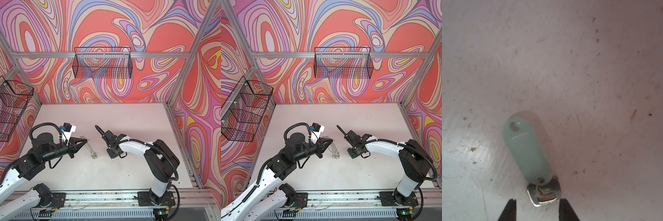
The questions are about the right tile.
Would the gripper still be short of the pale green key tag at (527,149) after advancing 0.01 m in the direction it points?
Yes.
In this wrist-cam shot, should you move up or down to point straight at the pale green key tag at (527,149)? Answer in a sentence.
To line up on the pale green key tag at (527,149), the camera view shows the gripper should go up.
